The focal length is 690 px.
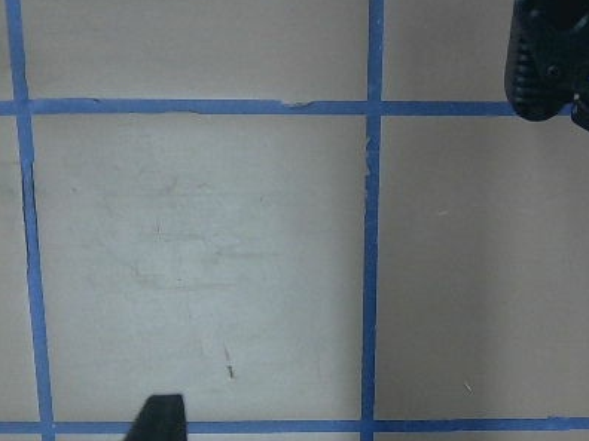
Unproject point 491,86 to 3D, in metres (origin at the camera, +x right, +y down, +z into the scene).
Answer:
(0.135, -0.092, 0.470)

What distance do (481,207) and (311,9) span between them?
17.9 cm

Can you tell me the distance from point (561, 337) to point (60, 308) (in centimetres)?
36.2

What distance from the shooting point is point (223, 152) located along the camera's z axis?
48.2 cm

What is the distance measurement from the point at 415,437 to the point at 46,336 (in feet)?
0.91

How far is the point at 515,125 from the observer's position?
0.47 m

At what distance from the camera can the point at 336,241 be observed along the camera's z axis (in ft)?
1.60

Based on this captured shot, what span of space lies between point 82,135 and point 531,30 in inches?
13.01

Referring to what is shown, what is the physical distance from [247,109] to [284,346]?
17.1 cm

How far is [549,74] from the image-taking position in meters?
0.25

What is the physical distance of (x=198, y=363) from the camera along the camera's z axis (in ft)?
1.65

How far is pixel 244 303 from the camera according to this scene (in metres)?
0.49

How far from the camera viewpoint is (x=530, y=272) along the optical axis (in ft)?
1.59

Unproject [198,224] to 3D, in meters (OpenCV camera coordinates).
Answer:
(-0.067, 0.003, 0.489)

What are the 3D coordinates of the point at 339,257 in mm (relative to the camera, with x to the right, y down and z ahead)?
(32, 26, 489)

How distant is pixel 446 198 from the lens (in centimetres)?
48.1

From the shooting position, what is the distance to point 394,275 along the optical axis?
48.9cm

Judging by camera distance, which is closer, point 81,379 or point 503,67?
point 503,67

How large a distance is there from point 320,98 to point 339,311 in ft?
0.49
